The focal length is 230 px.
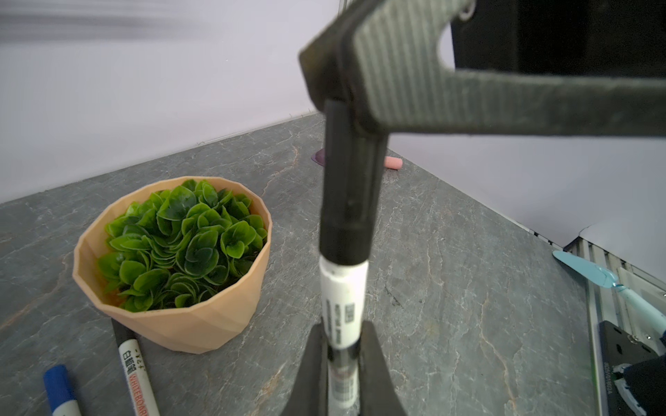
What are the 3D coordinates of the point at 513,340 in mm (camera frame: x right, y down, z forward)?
(239, 173, 319)

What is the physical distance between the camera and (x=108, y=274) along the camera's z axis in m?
0.185

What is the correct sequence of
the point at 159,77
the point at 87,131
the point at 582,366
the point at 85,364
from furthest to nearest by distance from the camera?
the point at 159,77 → the point at 87,131 → the point at 582,366 → the point at 85,364

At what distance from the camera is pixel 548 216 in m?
0.531

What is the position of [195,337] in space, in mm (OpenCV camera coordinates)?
(-115, 100, 189)

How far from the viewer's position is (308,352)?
72mm

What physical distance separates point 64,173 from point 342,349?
1.687ft

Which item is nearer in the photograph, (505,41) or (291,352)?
(505,41)

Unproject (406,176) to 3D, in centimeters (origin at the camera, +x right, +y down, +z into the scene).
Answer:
(16.0, -6.0, 54.8)

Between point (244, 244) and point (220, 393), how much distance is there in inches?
5.35

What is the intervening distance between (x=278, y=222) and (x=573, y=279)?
534 mm

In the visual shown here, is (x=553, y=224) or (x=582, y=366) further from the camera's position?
(x=553, y=224)

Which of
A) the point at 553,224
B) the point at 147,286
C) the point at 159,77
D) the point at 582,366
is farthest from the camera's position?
the point at 553,224

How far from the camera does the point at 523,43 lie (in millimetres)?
67

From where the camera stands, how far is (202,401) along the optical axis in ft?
0.703

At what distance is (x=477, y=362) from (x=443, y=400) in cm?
6.9

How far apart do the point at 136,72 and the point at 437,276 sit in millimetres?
564

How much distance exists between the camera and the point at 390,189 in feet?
1.655

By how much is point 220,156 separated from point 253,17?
27.1cm

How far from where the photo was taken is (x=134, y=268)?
0.589ft

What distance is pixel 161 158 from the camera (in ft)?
1.409

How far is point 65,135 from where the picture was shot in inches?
13.49

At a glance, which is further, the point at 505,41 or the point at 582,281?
the point at 582,281
